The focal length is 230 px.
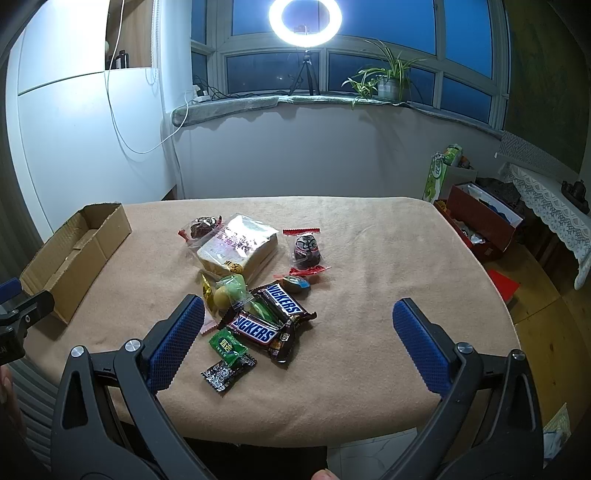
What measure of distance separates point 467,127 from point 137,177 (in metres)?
1.295

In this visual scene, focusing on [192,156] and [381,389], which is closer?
[381,389]

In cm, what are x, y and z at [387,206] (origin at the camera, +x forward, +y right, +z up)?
(43.9, 18.5, 5.5)

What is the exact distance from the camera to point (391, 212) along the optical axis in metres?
0.419

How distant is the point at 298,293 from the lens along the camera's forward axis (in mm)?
271

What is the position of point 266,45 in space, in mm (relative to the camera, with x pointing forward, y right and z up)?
(1085, -197, 1206)

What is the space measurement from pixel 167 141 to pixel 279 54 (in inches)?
38.63

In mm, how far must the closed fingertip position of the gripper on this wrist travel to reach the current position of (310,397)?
120

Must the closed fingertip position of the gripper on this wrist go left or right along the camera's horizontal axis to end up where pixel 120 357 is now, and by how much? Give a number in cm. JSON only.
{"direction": "left", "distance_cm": 6.1}

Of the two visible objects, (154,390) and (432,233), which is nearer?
(154,390)

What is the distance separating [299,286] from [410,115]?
0.809 meters

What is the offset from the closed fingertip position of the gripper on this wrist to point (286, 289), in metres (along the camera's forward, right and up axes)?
(0.140, -0.013, -0.031)

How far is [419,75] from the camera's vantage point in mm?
1166

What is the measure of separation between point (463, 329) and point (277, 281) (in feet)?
0.809

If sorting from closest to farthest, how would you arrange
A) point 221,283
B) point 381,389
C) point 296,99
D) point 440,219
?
point 381,389, point 221,283, point 440,219, point 296,99

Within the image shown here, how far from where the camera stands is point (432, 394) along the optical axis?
6.02 inches

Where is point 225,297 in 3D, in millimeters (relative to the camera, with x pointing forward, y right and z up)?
(237, -79, -71)

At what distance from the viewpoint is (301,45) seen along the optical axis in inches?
24.74

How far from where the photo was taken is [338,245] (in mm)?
345

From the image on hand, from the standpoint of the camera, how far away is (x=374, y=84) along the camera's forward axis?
24.35 inches

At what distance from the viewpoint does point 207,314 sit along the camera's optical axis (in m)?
0.236

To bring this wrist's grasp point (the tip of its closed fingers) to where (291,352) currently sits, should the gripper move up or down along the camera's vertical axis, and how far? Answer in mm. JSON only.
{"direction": "down", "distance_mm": 84}

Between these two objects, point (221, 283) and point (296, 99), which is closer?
point (221, 283)

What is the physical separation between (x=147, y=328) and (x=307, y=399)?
0.652 feet

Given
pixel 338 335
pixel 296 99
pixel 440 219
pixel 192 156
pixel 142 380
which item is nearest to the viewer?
pixel 142 380

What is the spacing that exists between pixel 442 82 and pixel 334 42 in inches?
33.28

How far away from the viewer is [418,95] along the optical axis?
126.4 cm
